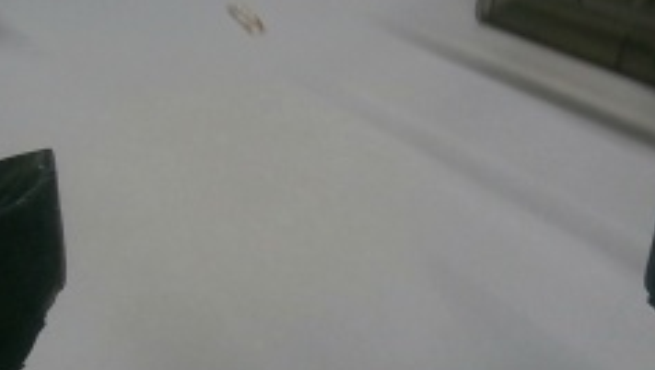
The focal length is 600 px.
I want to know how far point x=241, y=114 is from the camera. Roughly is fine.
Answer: It's roughly 11in from the lens.
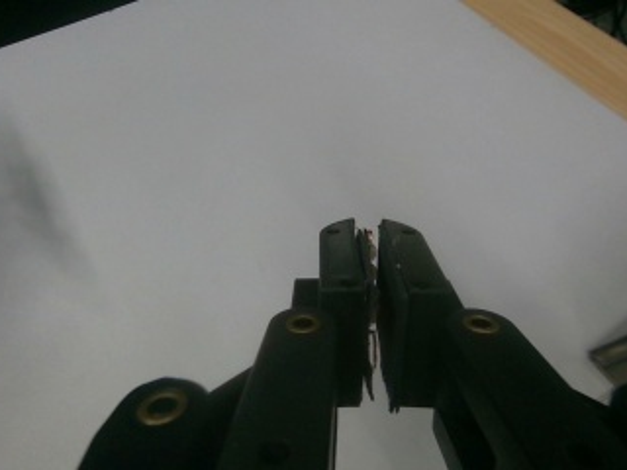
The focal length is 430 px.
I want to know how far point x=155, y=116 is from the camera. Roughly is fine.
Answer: It's roughly 12in from the lens.
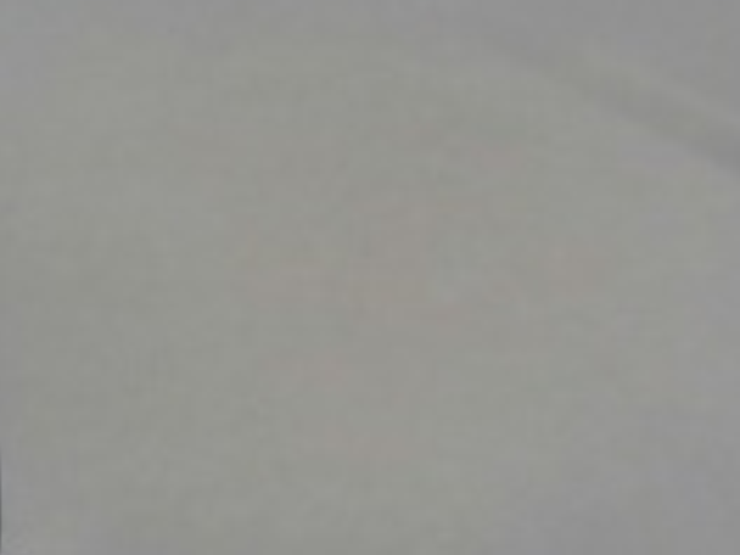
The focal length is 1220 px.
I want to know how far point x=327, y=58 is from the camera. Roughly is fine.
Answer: It's roughly 12in from the lens.
